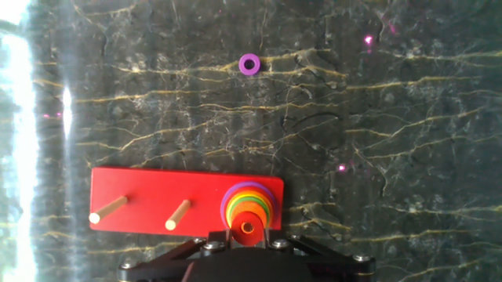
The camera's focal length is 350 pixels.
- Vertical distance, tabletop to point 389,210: 0.00 meters
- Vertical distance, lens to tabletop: 0.34 meters
